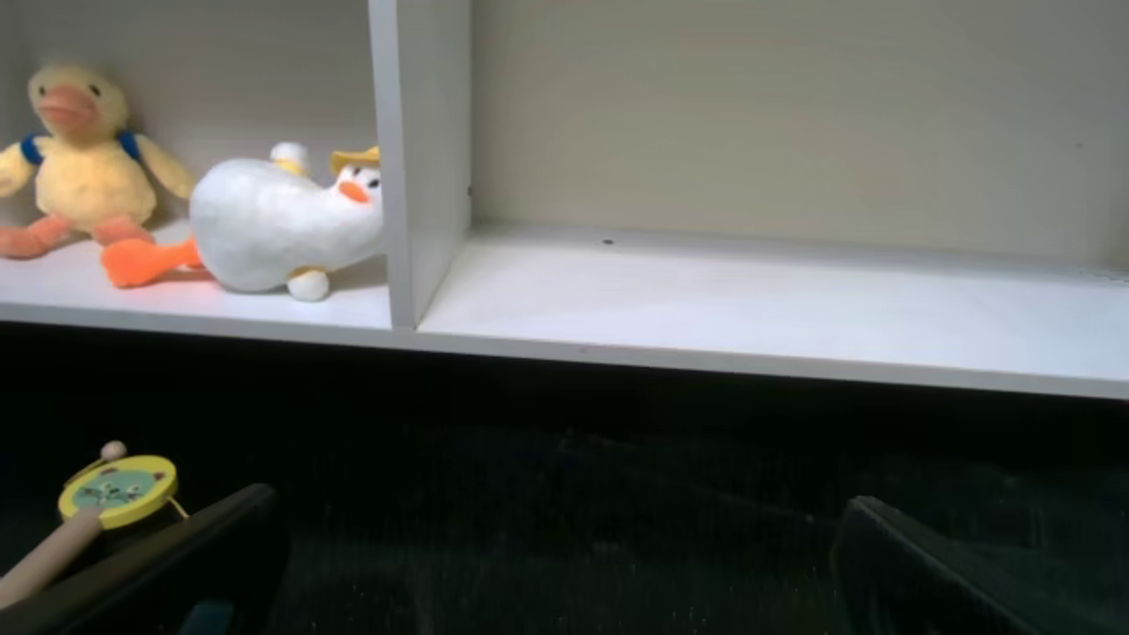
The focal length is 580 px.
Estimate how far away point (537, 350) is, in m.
0.31
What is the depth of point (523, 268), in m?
0.40
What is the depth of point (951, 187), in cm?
45.5
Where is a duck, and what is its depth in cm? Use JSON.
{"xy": [71, 150], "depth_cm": 37.4}
